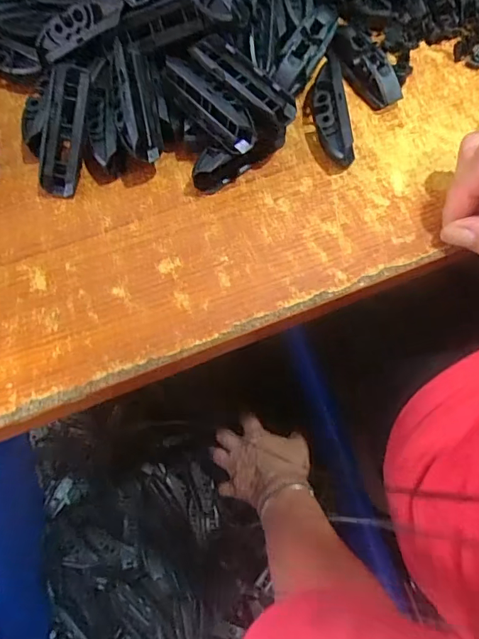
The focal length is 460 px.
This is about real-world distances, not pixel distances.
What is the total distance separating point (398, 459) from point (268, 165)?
25.0cm

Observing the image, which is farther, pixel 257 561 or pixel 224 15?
pixel 257 561

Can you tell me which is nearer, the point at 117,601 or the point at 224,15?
the point at 224,15

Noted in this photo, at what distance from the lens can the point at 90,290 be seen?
0.265m

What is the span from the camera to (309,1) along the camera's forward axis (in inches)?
12.20

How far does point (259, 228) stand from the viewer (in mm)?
281

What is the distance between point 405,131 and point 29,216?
0.810 feet

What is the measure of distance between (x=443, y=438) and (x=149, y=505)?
413mm

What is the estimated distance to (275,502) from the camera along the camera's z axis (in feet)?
1.431

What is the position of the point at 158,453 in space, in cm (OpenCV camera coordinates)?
(-10.8, 18.0, 62.1)

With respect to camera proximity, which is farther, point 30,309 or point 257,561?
point 257,561

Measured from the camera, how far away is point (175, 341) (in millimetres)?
256

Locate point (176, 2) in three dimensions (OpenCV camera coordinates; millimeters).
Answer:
(-37, -187, 275)

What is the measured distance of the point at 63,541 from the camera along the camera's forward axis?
57.9cm

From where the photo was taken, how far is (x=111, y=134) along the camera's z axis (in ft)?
0.915

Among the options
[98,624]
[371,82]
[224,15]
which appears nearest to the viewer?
[224,15]

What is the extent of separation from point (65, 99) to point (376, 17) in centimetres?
22.1

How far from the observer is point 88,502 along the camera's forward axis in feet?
1.969

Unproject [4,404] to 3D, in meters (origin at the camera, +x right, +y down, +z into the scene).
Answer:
(-0.123, 0.045, 0.242)

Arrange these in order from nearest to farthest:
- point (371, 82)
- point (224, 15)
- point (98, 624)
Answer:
point (224, 15) → point (371, 82) → point (98, 624)

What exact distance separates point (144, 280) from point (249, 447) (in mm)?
336

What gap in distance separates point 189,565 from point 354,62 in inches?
22.65

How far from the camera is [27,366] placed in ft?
0.818
